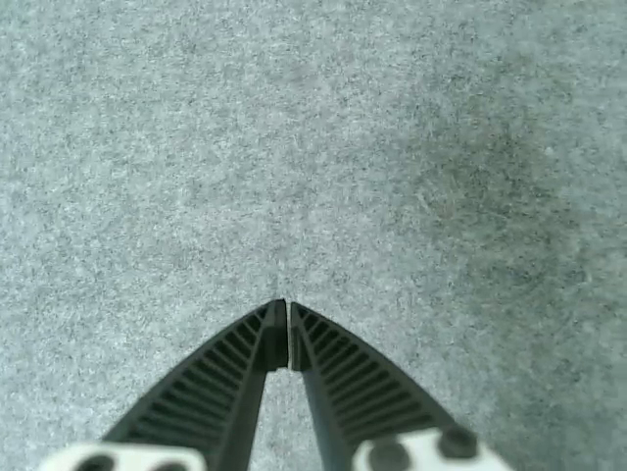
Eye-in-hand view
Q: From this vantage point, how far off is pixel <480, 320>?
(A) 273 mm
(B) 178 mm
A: A
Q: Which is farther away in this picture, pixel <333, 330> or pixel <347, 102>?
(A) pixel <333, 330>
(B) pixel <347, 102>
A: B
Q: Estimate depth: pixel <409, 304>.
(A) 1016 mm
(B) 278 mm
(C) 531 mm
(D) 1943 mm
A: B
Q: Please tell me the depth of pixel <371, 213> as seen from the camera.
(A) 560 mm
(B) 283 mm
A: B
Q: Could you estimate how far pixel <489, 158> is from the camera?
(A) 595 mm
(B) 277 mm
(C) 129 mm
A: B
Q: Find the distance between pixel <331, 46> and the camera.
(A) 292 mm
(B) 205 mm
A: A
